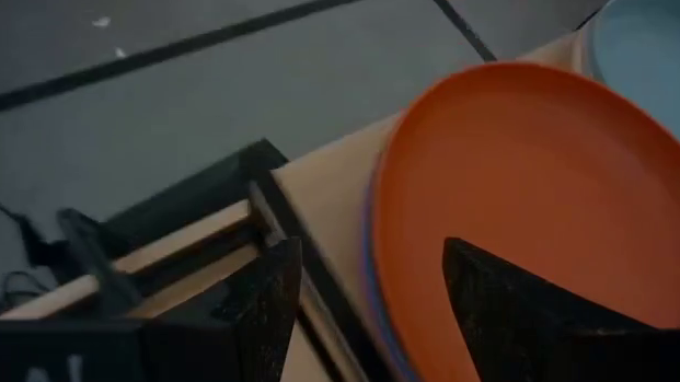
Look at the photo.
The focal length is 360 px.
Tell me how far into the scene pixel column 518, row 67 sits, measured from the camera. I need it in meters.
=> Estimated at 0.189 m.
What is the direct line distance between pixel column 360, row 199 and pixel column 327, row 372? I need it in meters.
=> It's about 0.169 m.
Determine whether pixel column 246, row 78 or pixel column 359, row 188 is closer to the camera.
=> Pixel column 359, row 188, it seems.
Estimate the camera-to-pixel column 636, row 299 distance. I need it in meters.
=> It's roughly 0.176 m from the lens.
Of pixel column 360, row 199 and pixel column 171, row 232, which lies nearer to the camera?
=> Pixel column 360, row 199 is in front.
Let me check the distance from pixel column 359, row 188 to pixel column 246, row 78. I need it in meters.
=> Just about 1.363 m.
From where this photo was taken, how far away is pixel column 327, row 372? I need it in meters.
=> Around 0.295 m.
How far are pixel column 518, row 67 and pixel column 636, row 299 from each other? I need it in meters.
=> Around 0.135 m, point to point.
